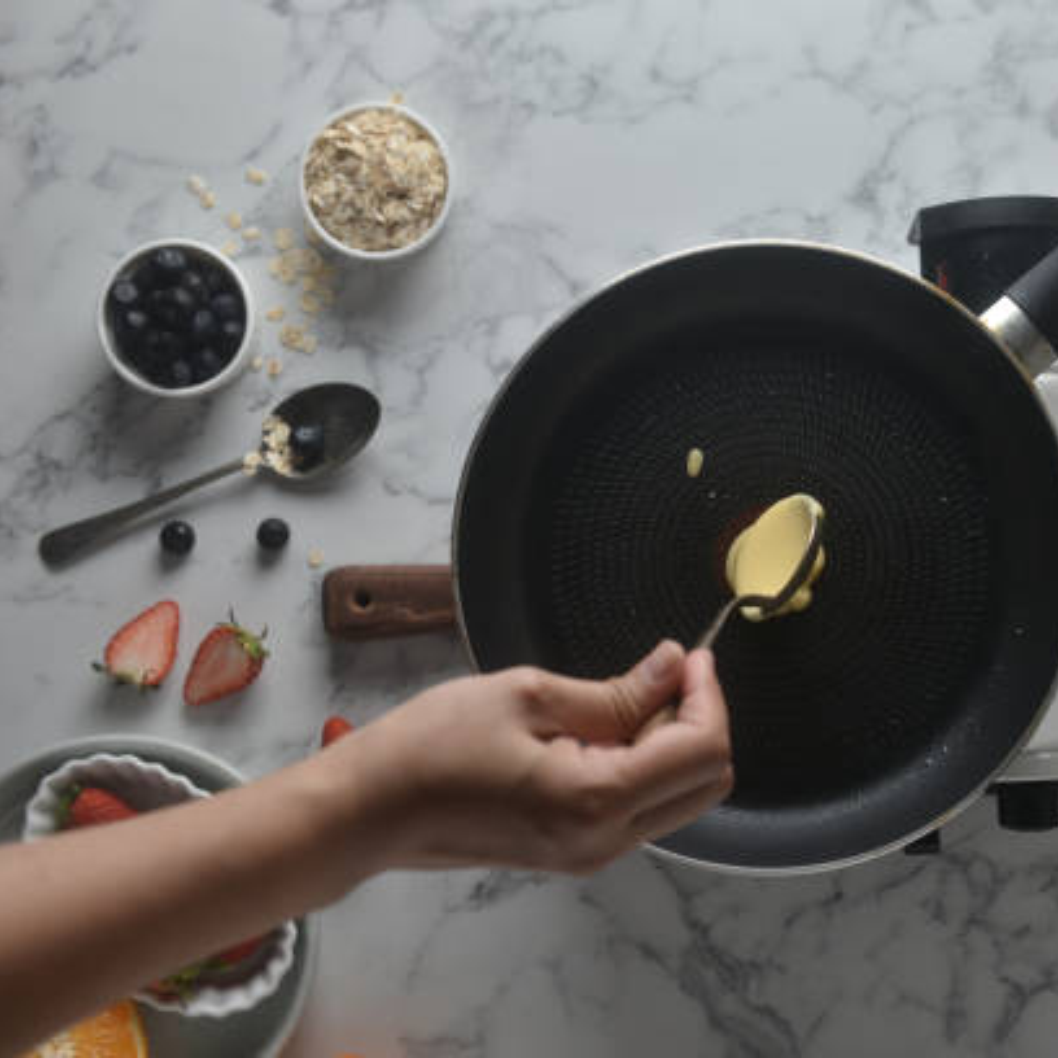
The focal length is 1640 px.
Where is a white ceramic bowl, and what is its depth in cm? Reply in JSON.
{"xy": [146, 799], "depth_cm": 74.2}
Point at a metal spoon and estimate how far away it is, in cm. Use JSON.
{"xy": [294, 411], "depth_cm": 79.3}
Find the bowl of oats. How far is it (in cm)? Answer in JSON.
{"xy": [377, 182], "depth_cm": 78.4}
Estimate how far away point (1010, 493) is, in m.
0.73
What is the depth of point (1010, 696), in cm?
73.5
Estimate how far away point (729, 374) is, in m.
0.74
